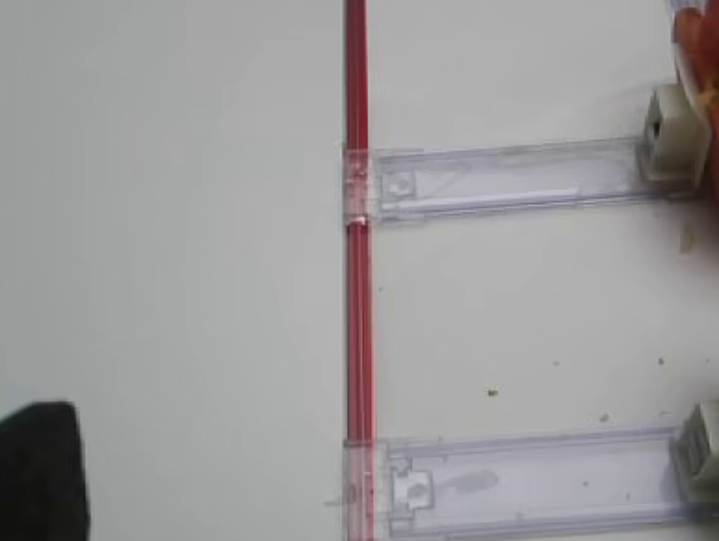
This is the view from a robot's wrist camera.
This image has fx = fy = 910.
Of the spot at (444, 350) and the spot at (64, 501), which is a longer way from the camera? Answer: the spot at (444, 350)
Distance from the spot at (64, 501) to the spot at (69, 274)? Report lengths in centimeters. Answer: about 30.4 cm
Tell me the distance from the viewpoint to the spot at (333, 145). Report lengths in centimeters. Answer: about 42.6 cm
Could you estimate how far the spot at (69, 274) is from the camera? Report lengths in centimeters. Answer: about 40.6 cm
